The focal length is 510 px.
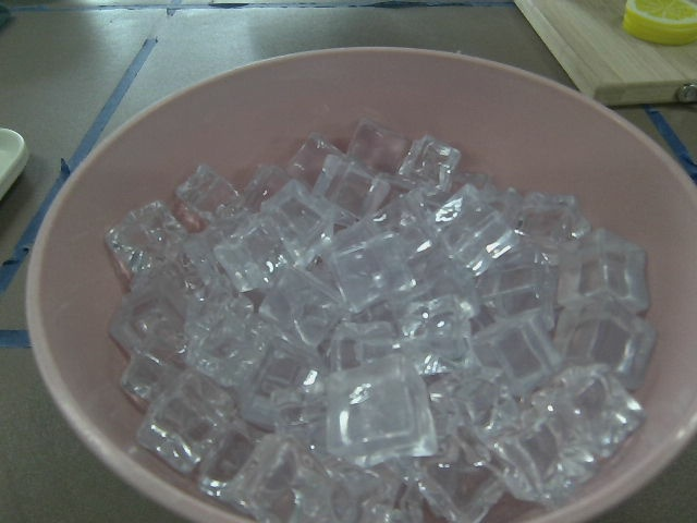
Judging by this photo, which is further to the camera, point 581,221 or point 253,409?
point 581,221

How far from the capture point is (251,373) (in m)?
0.160

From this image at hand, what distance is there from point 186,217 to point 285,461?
11.2 centimetres

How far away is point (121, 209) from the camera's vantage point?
0.183 meters

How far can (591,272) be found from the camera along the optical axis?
0.569ft

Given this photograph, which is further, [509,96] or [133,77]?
[133,77]

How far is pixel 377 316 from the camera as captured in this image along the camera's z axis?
0.594ft

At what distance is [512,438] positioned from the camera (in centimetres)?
13.7

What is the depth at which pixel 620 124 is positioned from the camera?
0.184 meters

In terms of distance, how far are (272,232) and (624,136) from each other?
13.4cm

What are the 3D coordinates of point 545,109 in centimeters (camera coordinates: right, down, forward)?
(8.0, -6.3, 20.7)

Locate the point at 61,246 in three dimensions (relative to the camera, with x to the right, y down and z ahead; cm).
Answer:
(-8.7, -0.5, 15.2)

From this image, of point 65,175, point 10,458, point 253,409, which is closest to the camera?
point 253,409

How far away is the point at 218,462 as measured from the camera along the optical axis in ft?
0.444

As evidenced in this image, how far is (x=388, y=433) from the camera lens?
13.9 centimetres

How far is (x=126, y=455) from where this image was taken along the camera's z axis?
0.105 meters

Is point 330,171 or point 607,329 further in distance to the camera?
point 330,171

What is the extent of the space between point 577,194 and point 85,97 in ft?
1.202

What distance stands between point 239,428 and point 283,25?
427 millimetres

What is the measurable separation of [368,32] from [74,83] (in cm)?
25.3

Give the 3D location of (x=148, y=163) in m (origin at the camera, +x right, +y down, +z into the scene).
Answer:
(-0.077, -0.039, 0.195)

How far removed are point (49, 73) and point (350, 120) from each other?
324 mm

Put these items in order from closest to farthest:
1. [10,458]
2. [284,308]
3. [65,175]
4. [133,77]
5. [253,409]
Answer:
1. [253,409]
2. [284,308]
3. [10,458]
4. [65,175]
5. [133,77]
